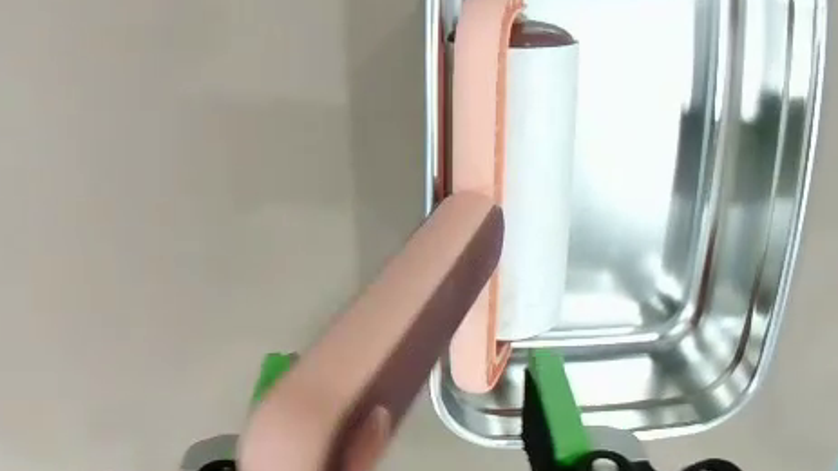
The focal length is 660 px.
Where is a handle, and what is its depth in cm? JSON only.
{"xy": [370, 381], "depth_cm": 11.8}
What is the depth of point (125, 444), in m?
0.30
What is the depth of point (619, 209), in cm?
25.2
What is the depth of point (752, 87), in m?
0.22
